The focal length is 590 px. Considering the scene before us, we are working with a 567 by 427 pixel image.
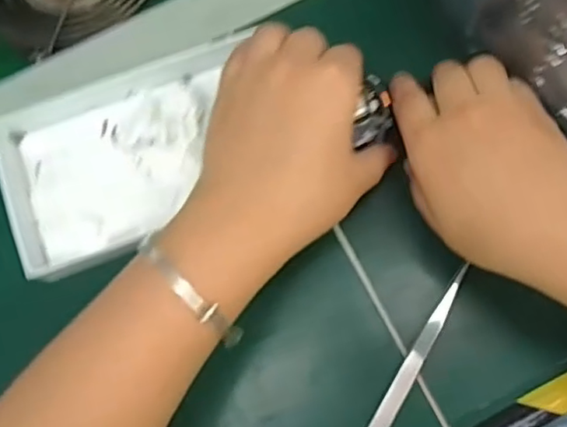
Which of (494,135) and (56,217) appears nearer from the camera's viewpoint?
(494,135)

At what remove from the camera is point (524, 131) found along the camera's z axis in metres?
0.279

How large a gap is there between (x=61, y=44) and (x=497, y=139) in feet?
0.925

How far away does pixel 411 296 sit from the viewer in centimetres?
38.4

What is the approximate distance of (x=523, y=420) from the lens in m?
0.323

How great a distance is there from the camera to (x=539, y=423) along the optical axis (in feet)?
1.048

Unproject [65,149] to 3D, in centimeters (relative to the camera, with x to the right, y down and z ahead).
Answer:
(-13.5, -4.0, 38.3)

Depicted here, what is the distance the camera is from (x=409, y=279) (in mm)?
385

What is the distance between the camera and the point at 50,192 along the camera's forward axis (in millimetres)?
376

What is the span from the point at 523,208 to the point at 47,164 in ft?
0.927

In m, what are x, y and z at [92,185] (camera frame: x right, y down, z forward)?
(-0.116, -0.017, 0.375)

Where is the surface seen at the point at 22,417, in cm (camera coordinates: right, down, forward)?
(-10.7, 8.4, 25.3)

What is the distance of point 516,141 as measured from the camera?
278mm

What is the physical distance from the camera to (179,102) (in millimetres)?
357

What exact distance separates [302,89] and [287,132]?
0.022 m

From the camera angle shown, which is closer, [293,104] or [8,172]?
[293,104]

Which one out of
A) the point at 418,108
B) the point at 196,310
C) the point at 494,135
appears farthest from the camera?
the point at 418,108

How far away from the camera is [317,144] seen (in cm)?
27.8

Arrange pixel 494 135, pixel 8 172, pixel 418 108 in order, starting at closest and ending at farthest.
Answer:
1. pixel 494 135
2. pixel 418 108
3. pixel 8 172

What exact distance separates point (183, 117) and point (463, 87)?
163 mm

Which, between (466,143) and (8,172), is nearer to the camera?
(466,143)

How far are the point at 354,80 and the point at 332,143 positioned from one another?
35 mm
